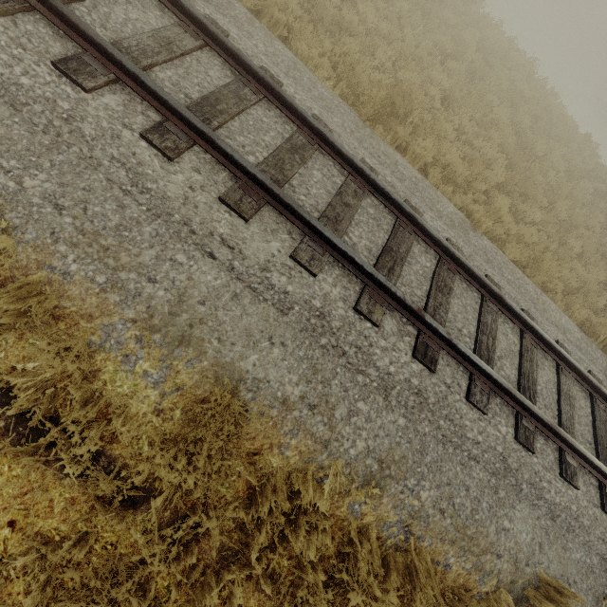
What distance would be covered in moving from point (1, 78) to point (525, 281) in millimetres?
8482

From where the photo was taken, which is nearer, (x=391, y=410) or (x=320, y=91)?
(x=391, y=410)

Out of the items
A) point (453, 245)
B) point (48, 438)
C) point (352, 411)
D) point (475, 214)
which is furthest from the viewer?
point (475, 214)

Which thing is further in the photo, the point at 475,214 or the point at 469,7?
the point at 469,7

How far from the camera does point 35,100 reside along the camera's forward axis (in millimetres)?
2859

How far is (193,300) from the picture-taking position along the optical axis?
9.71 feet

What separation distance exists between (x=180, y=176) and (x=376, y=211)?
2.76 meters

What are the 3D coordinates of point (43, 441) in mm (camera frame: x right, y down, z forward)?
(-1997, 1059, 2328)

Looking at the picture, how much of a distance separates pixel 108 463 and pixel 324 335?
2364 mm

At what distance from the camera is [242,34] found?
4.88 m

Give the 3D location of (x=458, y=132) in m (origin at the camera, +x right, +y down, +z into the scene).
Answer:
(4.44, -4.90, 8.69)

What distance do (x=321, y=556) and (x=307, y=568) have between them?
312 millimetres

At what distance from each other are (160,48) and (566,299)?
984 cm

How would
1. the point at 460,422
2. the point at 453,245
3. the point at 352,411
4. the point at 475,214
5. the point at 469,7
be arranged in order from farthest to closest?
the point at 469,7 → the point at 475,214 → the point at 453,245 → the point at 460,422 → the point at 352,411

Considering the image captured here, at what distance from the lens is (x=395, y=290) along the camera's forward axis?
3.81 meters

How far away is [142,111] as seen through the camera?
3293 mm

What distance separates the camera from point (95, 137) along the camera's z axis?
2980 millimetres

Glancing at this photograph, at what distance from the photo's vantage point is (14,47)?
2877 millimetres

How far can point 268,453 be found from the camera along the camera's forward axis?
3.04 metres

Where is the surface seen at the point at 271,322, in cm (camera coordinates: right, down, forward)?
(-34, 21, 327)

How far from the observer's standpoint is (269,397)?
300 cm

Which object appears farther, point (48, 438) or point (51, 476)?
point (51, 476)

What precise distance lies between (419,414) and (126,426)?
10.4ft
